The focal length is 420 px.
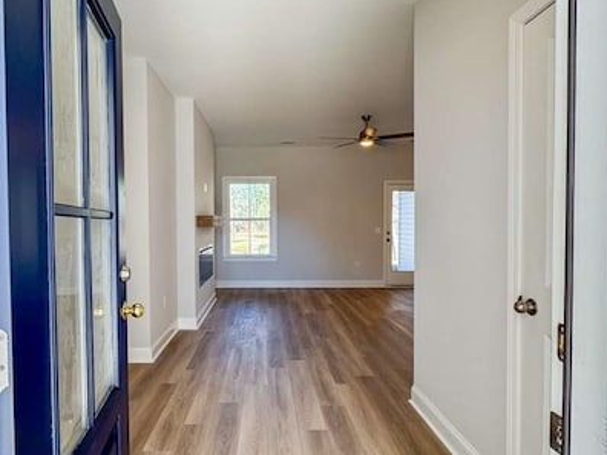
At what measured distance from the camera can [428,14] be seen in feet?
8.67

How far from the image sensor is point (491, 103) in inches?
77.0

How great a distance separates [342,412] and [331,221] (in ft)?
18.1

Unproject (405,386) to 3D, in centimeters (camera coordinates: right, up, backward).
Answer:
(74, -119, -320)

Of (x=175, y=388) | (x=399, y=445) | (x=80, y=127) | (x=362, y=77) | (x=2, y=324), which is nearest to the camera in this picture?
(x=2, y=324)

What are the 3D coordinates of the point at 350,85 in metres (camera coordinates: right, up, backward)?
(0.47, 1.54, -4.60)

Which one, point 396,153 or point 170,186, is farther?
point 396,153

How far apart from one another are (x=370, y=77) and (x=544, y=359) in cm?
344

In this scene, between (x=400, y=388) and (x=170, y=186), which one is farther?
(x=170, y=186)

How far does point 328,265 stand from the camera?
8.07 m

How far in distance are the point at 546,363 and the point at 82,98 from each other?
1.77 m

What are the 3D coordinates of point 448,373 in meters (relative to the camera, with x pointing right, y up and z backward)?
(0.77, -0.79, -2.36)

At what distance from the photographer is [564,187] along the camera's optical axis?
79 centimetres

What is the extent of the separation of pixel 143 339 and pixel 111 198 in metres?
2.55

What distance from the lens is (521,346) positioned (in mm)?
1744

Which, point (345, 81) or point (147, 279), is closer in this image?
point (147, 279)

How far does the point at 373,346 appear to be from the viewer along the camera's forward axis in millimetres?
4272

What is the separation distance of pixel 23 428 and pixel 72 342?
0.37 metres

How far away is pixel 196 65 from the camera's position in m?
3.79

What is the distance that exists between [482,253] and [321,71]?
2.74 meters

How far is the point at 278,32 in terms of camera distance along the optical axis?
10.5ft

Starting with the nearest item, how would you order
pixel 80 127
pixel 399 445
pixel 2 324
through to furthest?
pixel 2 324
pixel 80 127
pixel 399 445

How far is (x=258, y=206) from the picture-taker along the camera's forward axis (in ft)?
26.1
